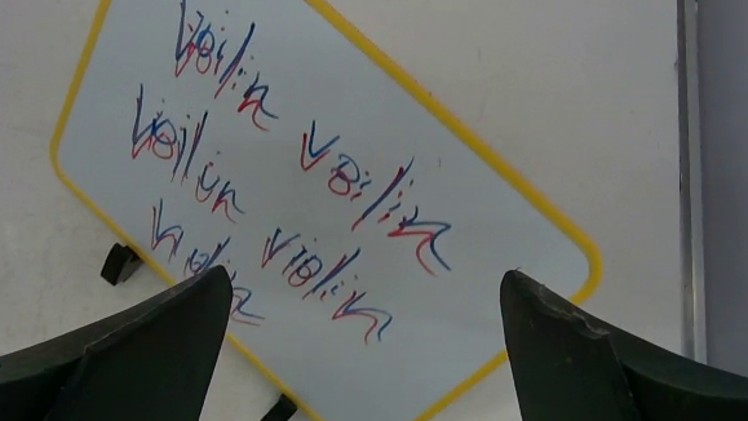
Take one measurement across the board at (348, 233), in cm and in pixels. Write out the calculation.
True span ≈ 29.7 cm
Edges: (100, 5), (494, 368)
Span in pixels = √((494 − 100)² + (368 − 5)²) = 536 px
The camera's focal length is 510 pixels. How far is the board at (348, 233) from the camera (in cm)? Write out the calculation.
Distance = focal length × true span ÷ span in pixels = 510 × 29.7 ÷ 536 = 28.3 cm
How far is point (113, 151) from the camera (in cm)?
31.6
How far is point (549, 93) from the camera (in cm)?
41.2
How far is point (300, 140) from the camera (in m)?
0.266
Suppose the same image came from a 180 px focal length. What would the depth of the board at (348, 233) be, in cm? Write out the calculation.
Distance = focal length × true span ÷ span in pixels = 180 × 29.7 ÷ 536 = 10.0 cm
